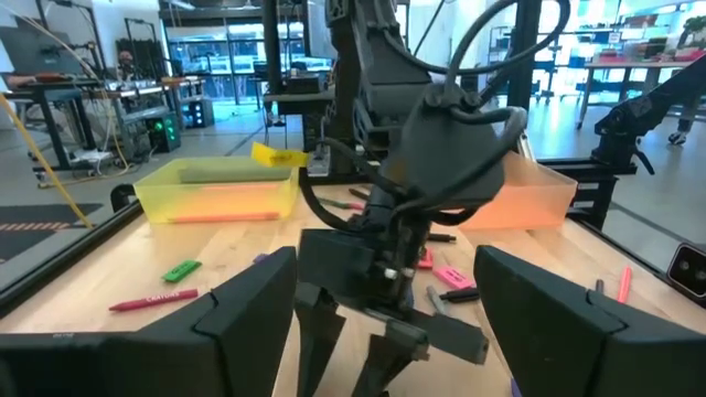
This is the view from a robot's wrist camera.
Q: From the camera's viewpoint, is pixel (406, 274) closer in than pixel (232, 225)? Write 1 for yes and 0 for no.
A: 1
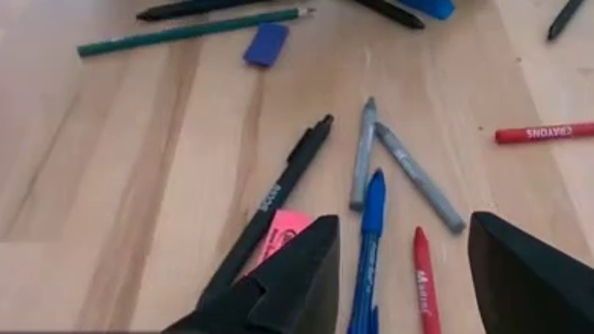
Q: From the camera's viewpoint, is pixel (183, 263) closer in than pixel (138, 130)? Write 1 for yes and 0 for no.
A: 1
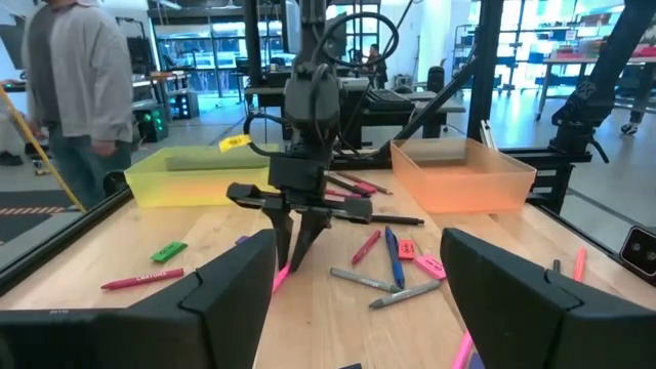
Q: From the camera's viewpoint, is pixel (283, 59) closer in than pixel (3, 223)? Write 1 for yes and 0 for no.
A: 1
